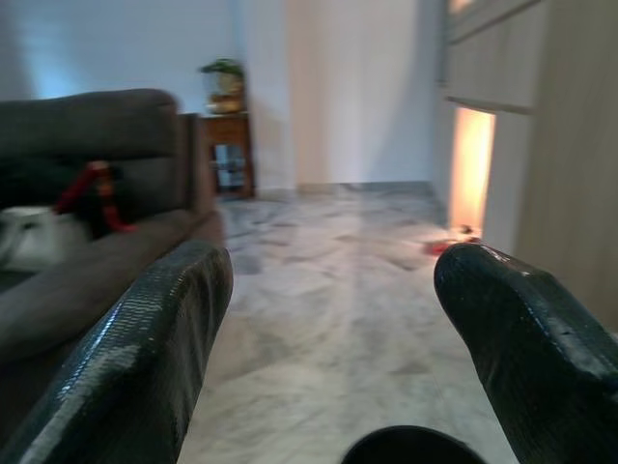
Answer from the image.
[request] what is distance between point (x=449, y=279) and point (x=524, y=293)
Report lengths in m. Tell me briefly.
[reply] Estimated: 0.028 m.
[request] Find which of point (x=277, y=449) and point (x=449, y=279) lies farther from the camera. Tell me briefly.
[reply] It would be point (x=277, y=449).
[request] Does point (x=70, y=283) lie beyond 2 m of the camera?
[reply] Nope
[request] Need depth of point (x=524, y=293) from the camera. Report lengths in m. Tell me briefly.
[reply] Estimated at 0.070 m.
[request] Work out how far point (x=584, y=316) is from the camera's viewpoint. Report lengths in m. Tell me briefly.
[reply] Close to 0.065 m.
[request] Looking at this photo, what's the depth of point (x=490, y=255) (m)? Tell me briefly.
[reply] It's 0.086 m away.
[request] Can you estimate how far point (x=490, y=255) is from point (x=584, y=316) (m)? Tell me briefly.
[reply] I get 0.024 m.
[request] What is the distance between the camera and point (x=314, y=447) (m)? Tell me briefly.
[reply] Point (x=314, y=447) sits about 1.014 m away.
